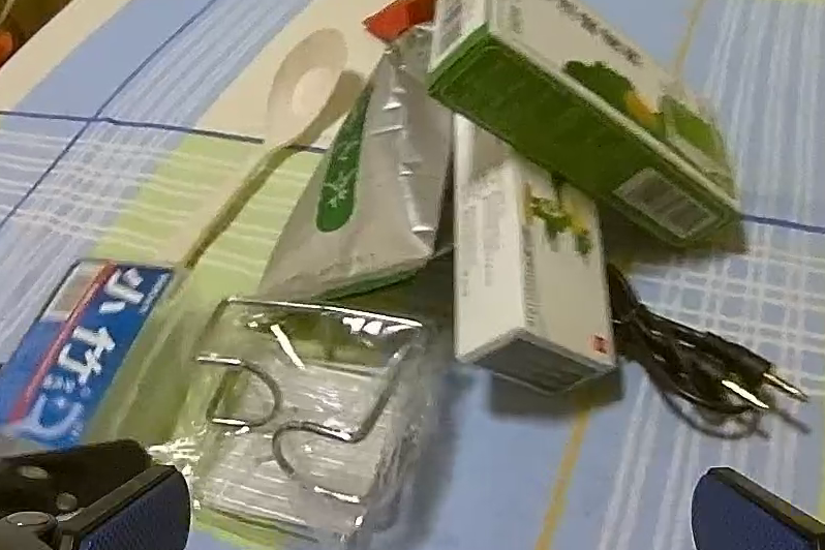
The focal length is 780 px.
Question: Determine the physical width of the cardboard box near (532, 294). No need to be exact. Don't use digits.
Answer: forty-six millimetres

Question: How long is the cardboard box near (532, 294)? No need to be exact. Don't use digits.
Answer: sixty-seven millimetres

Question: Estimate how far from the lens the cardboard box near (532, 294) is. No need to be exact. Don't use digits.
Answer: two hundred eight millimetres

